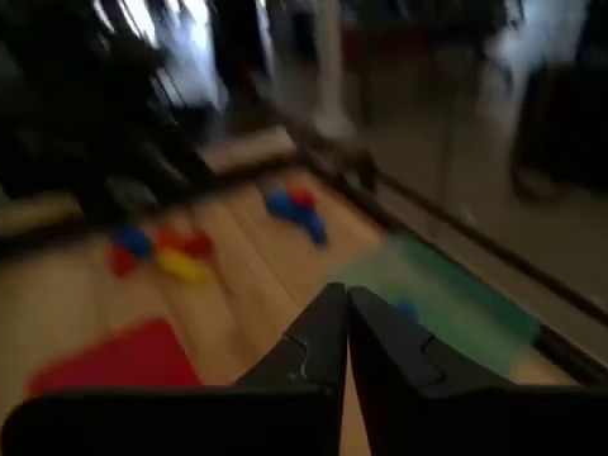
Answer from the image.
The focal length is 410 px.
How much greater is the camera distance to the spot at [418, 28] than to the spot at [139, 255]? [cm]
281
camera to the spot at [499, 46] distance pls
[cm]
333
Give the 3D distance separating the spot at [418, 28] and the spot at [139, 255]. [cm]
349
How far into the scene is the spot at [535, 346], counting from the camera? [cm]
42
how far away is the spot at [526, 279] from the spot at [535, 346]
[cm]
150
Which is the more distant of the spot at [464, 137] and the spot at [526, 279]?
spot at [464, 137]
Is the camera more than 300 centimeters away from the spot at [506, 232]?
No
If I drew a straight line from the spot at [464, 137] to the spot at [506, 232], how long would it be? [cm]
112
